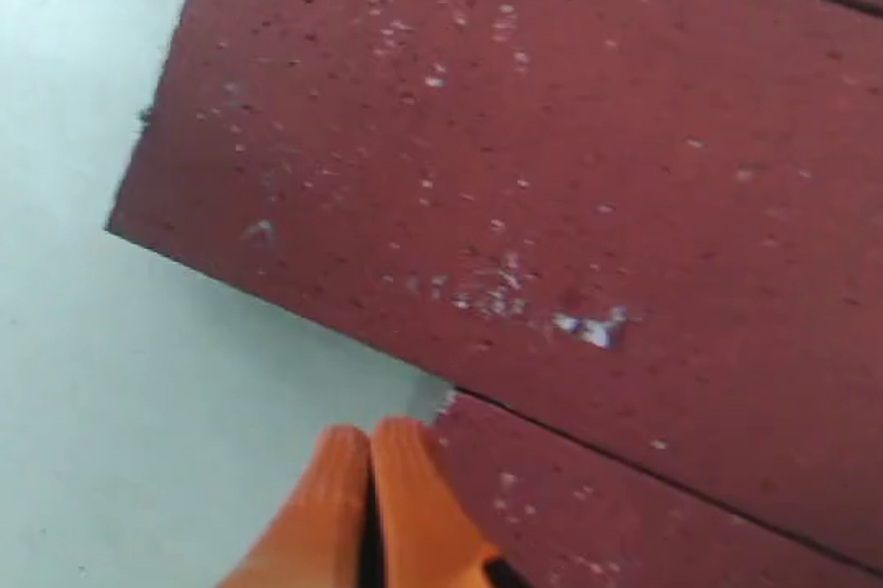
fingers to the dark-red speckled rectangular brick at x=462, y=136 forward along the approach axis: 106mm
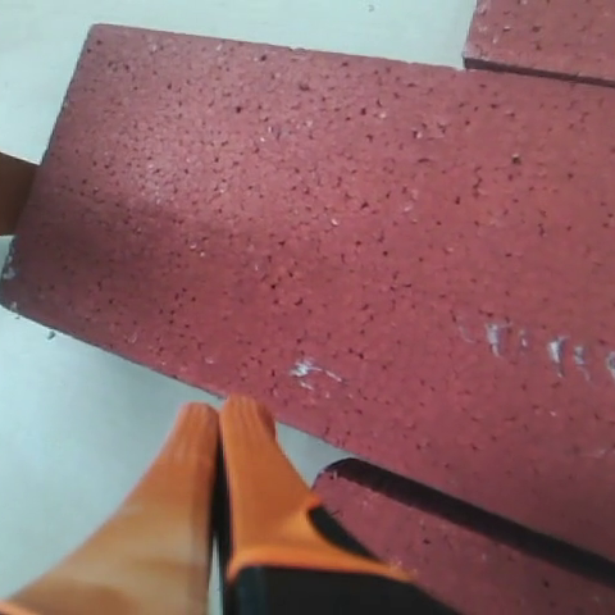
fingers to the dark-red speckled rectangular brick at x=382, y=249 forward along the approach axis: 71mm
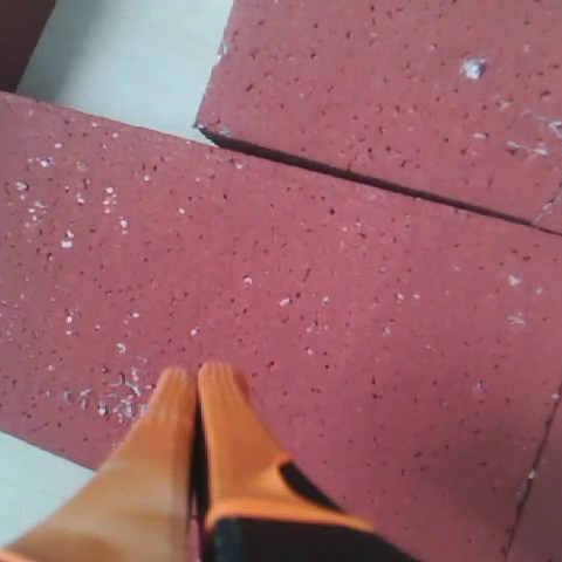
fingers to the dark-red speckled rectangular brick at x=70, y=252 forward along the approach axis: 91mm
